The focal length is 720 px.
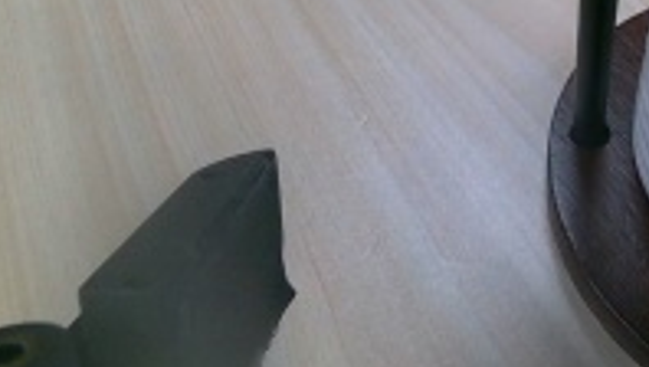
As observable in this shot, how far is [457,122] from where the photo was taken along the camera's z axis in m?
0.166

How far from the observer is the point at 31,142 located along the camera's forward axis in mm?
192

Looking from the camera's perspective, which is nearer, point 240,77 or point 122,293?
point 122,293

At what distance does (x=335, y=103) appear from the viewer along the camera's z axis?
17.7cm

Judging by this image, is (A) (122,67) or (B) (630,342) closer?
(B) (630,342)

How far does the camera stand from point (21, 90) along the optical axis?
0.203 meters

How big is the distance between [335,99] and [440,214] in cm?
4.3

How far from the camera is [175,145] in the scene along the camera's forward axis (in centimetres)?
18.1

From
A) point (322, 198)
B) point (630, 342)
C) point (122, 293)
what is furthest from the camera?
point (322, 198)

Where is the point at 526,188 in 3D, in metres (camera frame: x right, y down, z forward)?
(0.044, 0.001, 0.153)

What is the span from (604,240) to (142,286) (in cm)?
9.2

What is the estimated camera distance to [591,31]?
12.4 cm

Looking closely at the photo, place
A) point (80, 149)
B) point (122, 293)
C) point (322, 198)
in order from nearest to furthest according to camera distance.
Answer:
point (122, 293)
point (322, 198)
point (80, 149)

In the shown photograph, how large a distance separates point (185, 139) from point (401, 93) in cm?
5.4

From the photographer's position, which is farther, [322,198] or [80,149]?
[80,149]

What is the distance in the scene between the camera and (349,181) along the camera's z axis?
16.4 cm

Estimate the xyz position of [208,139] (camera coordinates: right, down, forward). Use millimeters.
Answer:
(-27, -11, 180)

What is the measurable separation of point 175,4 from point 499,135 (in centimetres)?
10.2

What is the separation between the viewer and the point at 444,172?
16.0 centimetres

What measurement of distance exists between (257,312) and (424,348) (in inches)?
2.04

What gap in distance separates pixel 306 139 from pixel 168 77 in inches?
1.76

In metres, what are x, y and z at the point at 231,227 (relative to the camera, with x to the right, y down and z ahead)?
(-0.011, 0.005, 0.089)

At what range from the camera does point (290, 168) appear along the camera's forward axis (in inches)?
6.69
